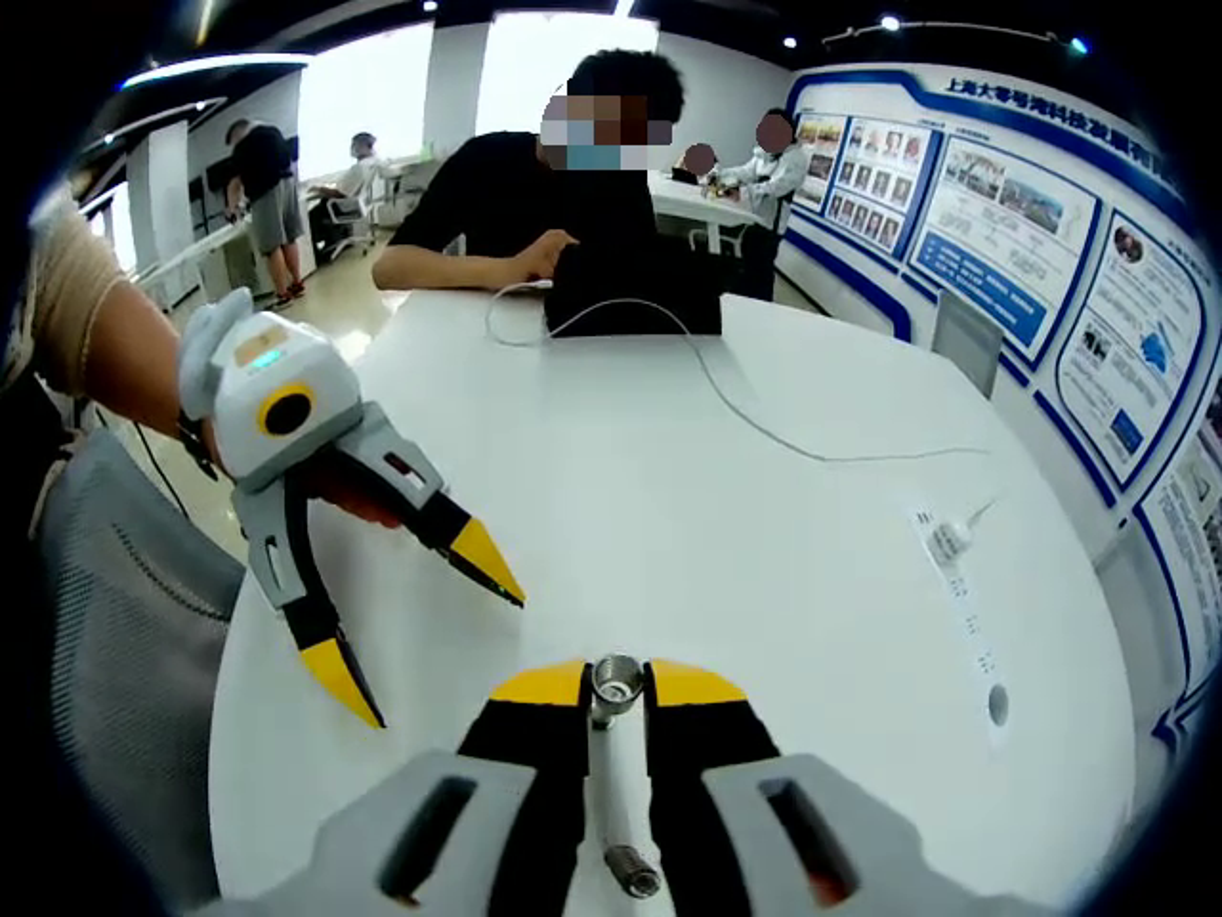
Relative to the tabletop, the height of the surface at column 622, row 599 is 0.000 m.
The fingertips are 0.093 m off the tabletop.
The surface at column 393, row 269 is 0.028 m above the tabletop.
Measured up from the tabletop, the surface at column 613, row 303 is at 0.036 m.
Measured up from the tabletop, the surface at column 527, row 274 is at 0.030 m.
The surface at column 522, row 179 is 0.154 m above the tabletop.
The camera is 0.225 m above the tabletop.
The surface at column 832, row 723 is 0.000 m above the tabletop.
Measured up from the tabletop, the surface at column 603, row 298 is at 0.042 m.
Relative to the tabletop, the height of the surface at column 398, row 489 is 0.081 m.
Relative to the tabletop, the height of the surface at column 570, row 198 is 0.124 m.
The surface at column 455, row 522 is 0.065 m above the tabletop.
